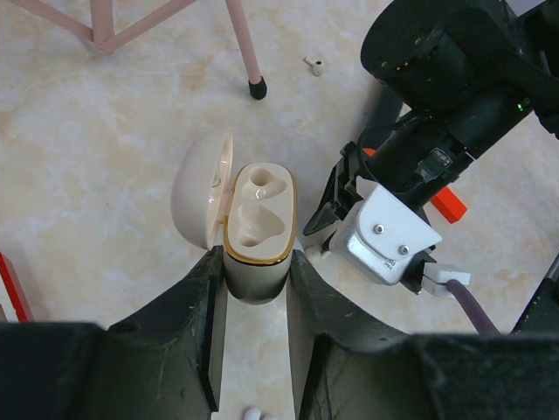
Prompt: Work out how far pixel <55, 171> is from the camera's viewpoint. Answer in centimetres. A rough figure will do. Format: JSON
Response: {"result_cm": 33}

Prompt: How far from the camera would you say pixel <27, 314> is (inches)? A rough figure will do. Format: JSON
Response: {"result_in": 10}

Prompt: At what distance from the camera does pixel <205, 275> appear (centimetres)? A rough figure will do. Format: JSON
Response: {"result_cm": 11}

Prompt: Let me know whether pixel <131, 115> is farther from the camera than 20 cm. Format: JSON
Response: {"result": true}

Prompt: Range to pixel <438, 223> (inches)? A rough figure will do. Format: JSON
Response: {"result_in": 18}

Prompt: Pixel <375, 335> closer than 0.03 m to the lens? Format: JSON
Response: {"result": false}

